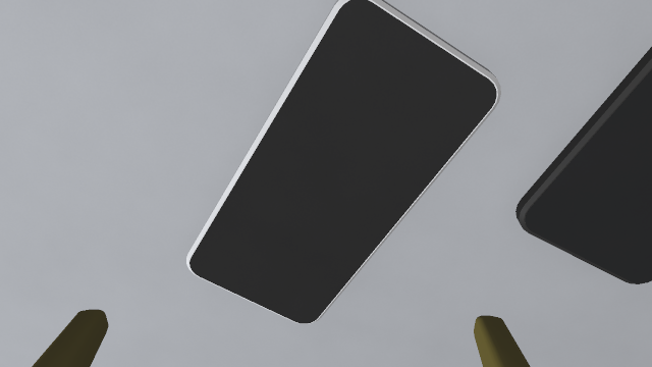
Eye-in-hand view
> At what distance from the camera does point (389, 163) appear, in centimetres?
Somewhere near 20.3 cm.
> what is distance of the phone @ (341, 159) to the camera
I need it in centimetres.
The depth is 20.3 cm.
> distance camera point (545, 73)
I need it in centimetres.
Somewhere near 19.1 cm.
> So how far away from us is point (131, 278) in this picture, in centimetres?
Somewhere near 25.0 cm.
